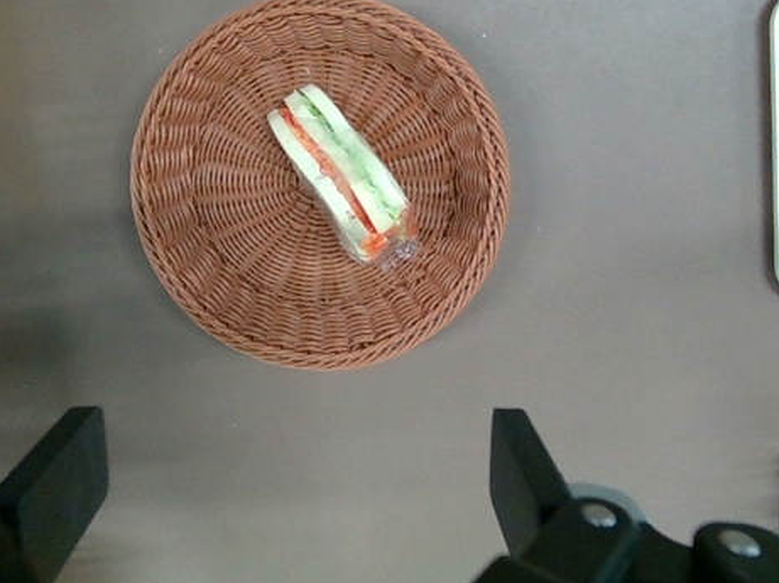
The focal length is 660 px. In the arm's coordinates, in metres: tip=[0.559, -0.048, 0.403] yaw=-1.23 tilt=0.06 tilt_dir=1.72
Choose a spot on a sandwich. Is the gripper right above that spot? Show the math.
Sandwich: at (369, 208)
Spot straight below the gripper: (359, 214)
Offset right in the picture ≈ 0.007 m
Offset up in the picture ≈ 0.005 m
Picture right, in the arm's axes = (cos(yaw), sin(yaw)) = (cos(-1.23), sin(-1.23)) = (0.334, -0.942)
Picture up, in the arm's axes = (-sin(yaw), cos(yaw)) = (0.942, 0.334)
Move = offset right × picture right + offset up × picture up = 0.007 × (0.334, -0.942) + 0.005 × (0.942, 0.334) = (0.007, -0.005) m
Target = tip + move = (0.559, -0.048) + (0.007, -0.005) = (0.566, -0.053) m
Length of the move = √(0.007² + (-0.005)²) = 0.009 m
Lined up (within 0.02 m)? 0.009 < 0.02, so yes
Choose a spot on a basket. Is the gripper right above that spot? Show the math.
Basket: at (240, 245)
Spot straight below the gripper: (359, 214)
Offset right in the picture ≈ -0.104 m
Offset up in the picture ≈ -0.039 m
Picture right, in the arm's axes = (cos(yaw), sin(yaw)) = (cos(-1.23), sin(-1.23)) = (0.334, -0.942)
Picture up, in the arm's axes = (-sin(yaw), cos(yaw)) = (0.942, 0.334)
Move = offset right × picture right + offset up × picture up = -0.104 × (0.334, -0.942) + (-0.039) × (0.942, 0.334) = (-0.071, 0.085) m
Target = tip + move = (0.559, -0.048) + (-0.071, 0.085) = (0.488, 0.037) m
Length of the move = √((-0.071)² + 0.085²) = 0.111 m
Lined up (within 0.02 m)? 0.111 ≥ 0.02, so no
